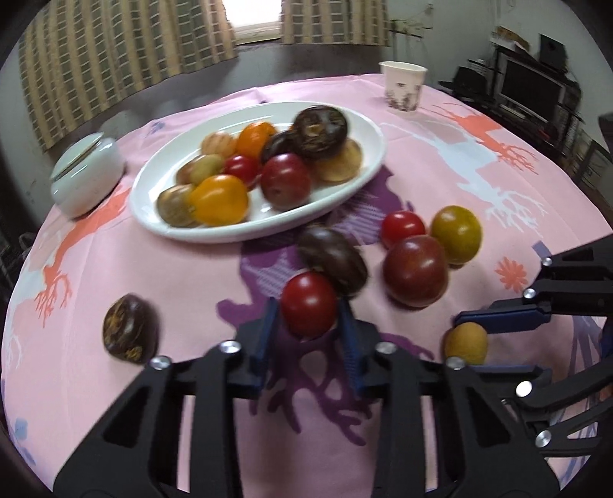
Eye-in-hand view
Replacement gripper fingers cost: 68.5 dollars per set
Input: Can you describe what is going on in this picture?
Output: Black robot grippers are near small round fruits or tomatoes on a patterned table, with a dish of more of them behind.
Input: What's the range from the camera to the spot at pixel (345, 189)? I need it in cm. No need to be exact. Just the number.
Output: 14
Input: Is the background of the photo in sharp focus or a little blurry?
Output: A little blurry
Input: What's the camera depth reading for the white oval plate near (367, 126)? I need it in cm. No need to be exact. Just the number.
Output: 22
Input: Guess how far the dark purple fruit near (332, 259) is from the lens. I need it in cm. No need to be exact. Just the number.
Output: 11
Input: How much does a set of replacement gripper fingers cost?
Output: A set of replacement gripper fingers costs 68.5 dollars.
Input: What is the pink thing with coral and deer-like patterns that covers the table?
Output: A tablecloth
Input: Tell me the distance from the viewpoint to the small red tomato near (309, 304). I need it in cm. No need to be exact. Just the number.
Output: 11
